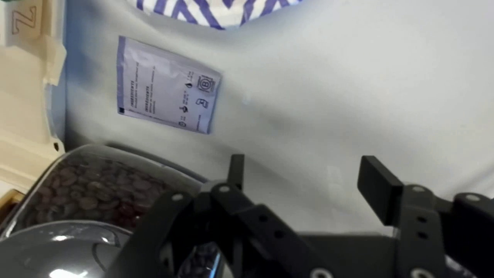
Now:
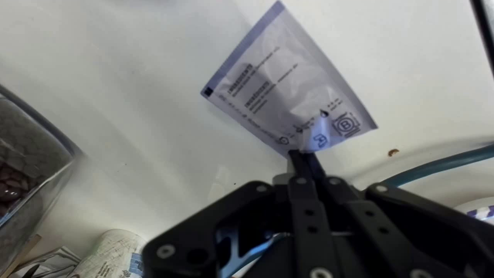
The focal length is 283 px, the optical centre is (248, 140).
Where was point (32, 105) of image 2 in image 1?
[181, 164]
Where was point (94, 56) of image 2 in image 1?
[227, 105]
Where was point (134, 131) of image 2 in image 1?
[274, 161]
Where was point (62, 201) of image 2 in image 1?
hidden
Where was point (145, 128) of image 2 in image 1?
[284, 155]
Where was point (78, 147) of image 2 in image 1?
hidden
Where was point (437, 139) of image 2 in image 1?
out of view
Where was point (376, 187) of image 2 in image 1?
on the gripper
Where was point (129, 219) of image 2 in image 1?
hidden
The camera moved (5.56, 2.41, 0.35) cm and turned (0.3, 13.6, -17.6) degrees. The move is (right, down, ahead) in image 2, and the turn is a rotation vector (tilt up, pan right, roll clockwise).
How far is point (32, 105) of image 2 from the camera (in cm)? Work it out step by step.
Match in image 1: (181, 164)
Lens distortion: small
Corrected for the turn = (181, 164) rotated by (-0.3, -13.6, 17.6) degrees = (100, 133)
Parallax in x = 100 − 32 = 68 px
Pixels from centre = 100 − 248 = -148 px
Depth = (focal length × move right − pixels from centre × move ahead) / parallax = (283 × 5.56 − (-148) × 0.35) / 68 = (1573.48 − (-51.8)) / 68 = 1625.28 / 68 = 23.9 cm
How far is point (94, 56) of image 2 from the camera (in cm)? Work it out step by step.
Match in image 1: (227, 105)
Lens distortion: small
Corrected for the turn = (227, 105) rotated by (-0.3, -13.6, 17.6) degrees = (170, 90)
Parallax in x = 170 − 94 = 76 px
Pixels from centre = 170 − 248 = -78 px
Depth = (focal length × move right − pixels from centre × move ahead) / parallax = (283 × 5.56 − (-78) × 0.35) / 76 = (1573.48 − (-27.3)) / 76 = 1600.78 / 76 = 21.1 cm
